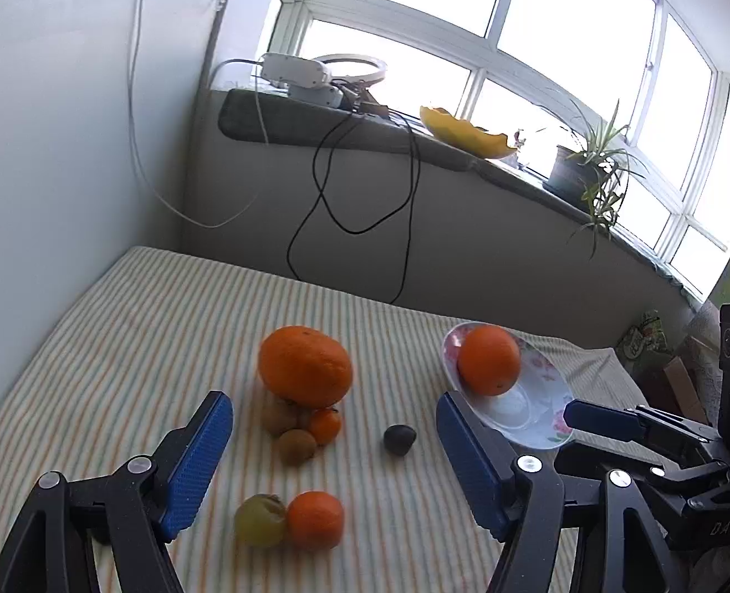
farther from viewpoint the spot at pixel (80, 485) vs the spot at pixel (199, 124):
The spot at pixel (199, 124)
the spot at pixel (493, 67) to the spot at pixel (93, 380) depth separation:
84.5 cm
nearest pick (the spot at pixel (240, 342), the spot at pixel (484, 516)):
The spot at pixel (484, 516)
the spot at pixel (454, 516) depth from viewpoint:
21.3 cm
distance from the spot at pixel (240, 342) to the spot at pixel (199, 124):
39.9 cm
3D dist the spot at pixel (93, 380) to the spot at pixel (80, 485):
20.5 cm
